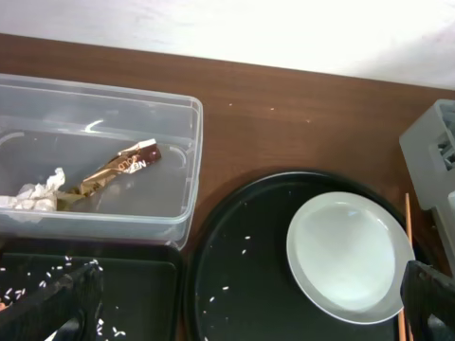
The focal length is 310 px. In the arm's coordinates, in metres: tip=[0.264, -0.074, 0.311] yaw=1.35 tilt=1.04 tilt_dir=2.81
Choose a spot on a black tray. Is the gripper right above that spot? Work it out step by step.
Black tray: pixel (260, 311)
Spot straight below the gripper: below the image
Offset right in the image ≈ 0.065 m
Offset up in the image ≈ 0.040 m
Image right, in the arm's axes = (cos(yaw), sin(yaw)) = (cos(1.35), sin(1.35)) = (0.219, 0.976)
Image up, in the arm's axes = (-sin(yaw), cos(yaw)) = (-0.976, 0.219)
Move = offset right × image right + offset up × image up = 0.065 × (0.219, 0.976) + 0.040 × (-0.976, 0.219) = (-0.025, 0.072) m
Target = tip + move = (0.264, -0.074) + (-0.025, 0.072) = (0.239, -0.002) m
Length of the move = √((-0.025)² + 0.072²) = 0.076 m
Lined up (within 0.02 m)? 0.076 ≥ 0.02, so no
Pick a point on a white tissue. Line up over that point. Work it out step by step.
White tissue: pixel (37, 197)
Spot straight below the gripper: below the image
Offset right in the image ≈ -0.222 m
Offset up in the image ≈ 0.153 m
Image right, in the arm's axes = (cos(yaw), sin(yaw)) = (cos(1.35), sin(1.35)) = (0.219, 0.976)
Image up, in the arm's axes = (-sin(yaw), cos(yaw)) = (-0.976, 0.219)
Move = offset right × image right + offset up × image up = -0.222 × (0.219, 0.976) + 0.153 × (-0.976, 0.219) = (-0.198, -0.183) m
Target = tip + move = (0.264, -0.074) + (-0.198, -0.183) = (0.066, -0.257) m
Length of the move = √((-0.198)² + (-0.183)²) = 0.270 m
Lined up before moving (within 0.02 m)? 0.270 ≥ 0.02, so no
